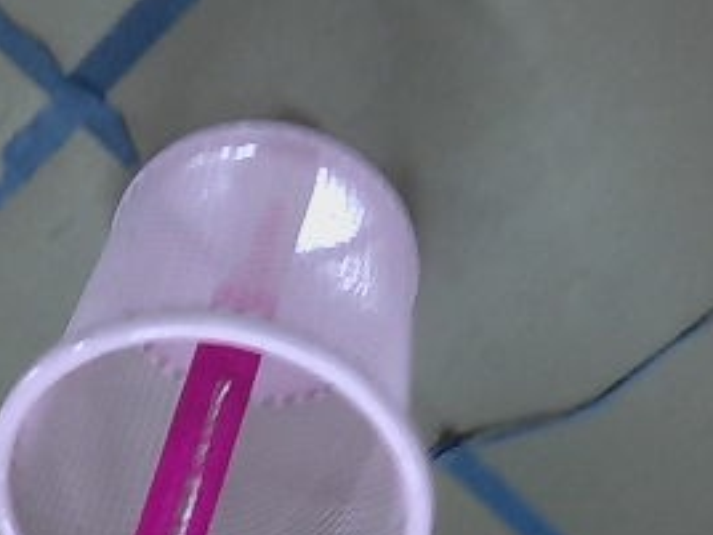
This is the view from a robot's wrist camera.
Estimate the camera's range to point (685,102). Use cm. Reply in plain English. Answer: Point (685,102) lies at roughly 30.3 cm from the camera.
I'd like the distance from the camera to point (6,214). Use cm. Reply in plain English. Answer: The range from the camera to point (6,214) is 32.6 cm.
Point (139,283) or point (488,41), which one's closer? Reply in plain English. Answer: Point (488,41) and point (139,283) differ in depth, and the closer of them is point (139,283).
